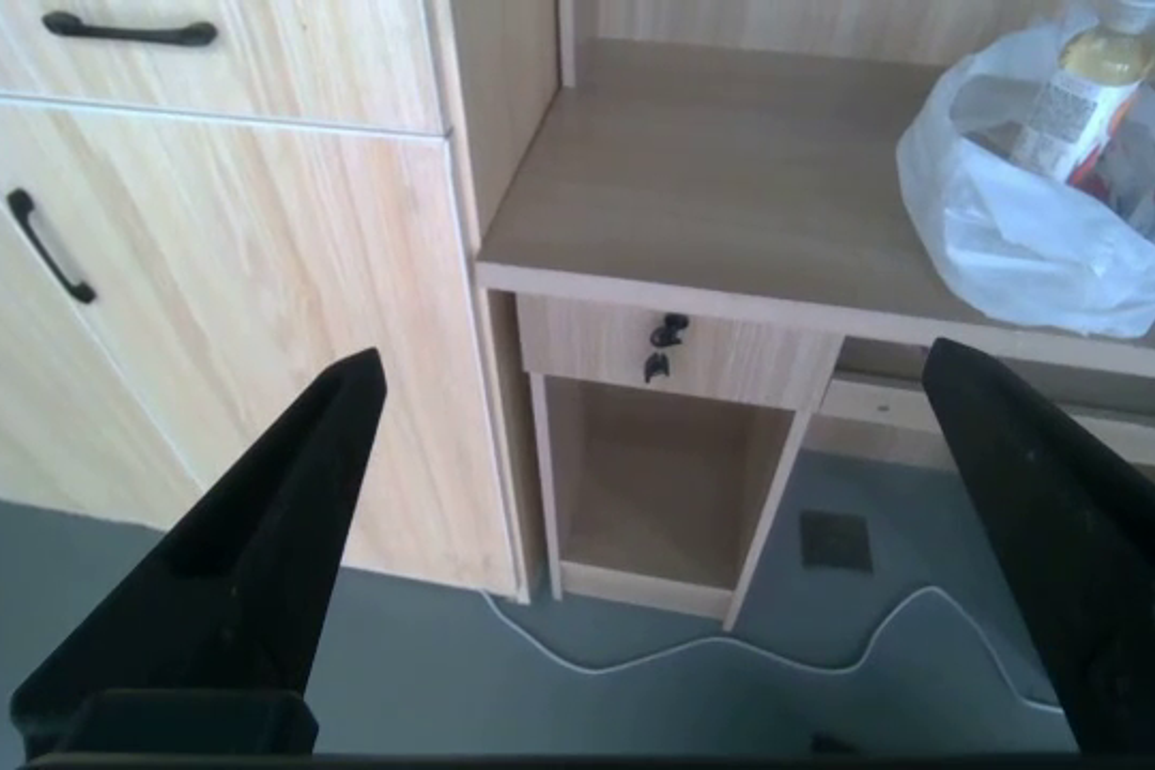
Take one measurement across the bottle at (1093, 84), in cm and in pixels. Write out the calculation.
True size: about 6.5 cm
Opposite edges: (1059, 65), (1130, 105)
Apparent size = sqrt((1130 - 1059)^2 + (105 - 65)^2) = 81 px
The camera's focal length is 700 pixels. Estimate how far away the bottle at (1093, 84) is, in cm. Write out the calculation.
Distance from the camera = focal length * true size / apparent size = 700 * 6.5 / 81 = 56.2 cm
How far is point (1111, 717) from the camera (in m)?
0.084
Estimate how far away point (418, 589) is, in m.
1.082
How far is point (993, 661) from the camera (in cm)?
102.9
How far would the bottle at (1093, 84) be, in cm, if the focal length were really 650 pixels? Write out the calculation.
Distance from the camera = focal length * true size / apparent size = 650 * 6.5 / 81 = 52.2 cm
